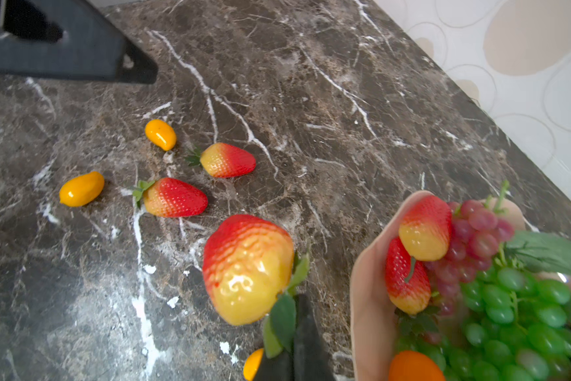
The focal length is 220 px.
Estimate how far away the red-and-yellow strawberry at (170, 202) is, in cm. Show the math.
Real size ≈ 3.8 cm
Endpoints: (170, 178), (170, 217)
Apparent size = 217 − 178 = 39 px
Distance = focal length × real size / apparent size = 220 × 3.8 / 39 = 21.4 cm
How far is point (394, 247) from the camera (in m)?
0.205
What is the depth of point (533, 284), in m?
0.200
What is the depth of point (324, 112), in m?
0.329
